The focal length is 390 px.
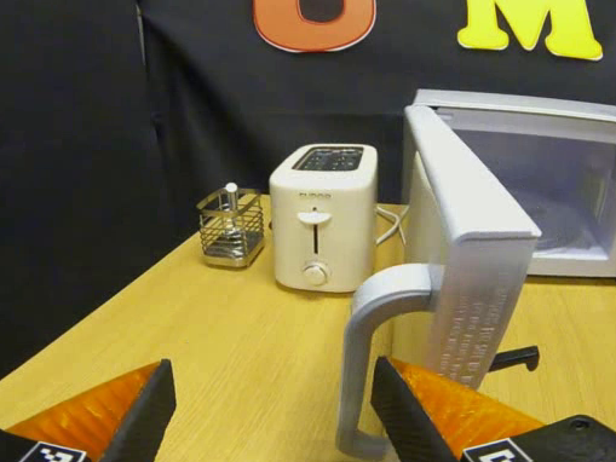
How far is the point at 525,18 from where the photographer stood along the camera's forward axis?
0.603 m

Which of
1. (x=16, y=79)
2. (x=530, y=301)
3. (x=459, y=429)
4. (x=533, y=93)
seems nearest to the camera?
(x=459, y=429)

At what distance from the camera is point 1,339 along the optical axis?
0.584 metres

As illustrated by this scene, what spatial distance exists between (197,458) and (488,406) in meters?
0.249

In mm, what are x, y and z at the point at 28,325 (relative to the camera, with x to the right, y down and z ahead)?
(-580, 242, 635)

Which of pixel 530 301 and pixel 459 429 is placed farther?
pixel 530 301

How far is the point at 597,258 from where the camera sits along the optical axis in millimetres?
410

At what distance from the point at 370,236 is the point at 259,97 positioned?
1.631ft

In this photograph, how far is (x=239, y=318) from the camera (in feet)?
1.391

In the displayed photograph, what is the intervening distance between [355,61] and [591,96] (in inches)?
21.42

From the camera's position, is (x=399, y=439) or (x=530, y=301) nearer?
(x=399, y=439)

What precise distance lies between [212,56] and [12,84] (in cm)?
43.4

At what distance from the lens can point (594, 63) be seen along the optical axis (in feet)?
1.963

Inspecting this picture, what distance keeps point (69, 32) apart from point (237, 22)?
36.2cm

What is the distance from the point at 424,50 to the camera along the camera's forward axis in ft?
2.243

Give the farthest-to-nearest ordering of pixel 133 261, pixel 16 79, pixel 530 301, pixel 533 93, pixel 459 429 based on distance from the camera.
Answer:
1. pixel 133 261
2. pixel 533 93
3. pixel 16 79
4. pixel 530 301
5. pixel 459 429

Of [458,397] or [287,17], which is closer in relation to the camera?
[458,397]

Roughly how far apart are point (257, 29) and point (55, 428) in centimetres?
84.0

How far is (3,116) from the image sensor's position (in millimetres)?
510

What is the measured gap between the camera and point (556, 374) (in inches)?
11.98

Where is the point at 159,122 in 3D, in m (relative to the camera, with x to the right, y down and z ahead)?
(-0.339, -0.278, 0.803)

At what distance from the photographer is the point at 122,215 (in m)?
0.782

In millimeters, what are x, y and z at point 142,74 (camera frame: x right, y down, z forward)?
(-364, -389, 729)
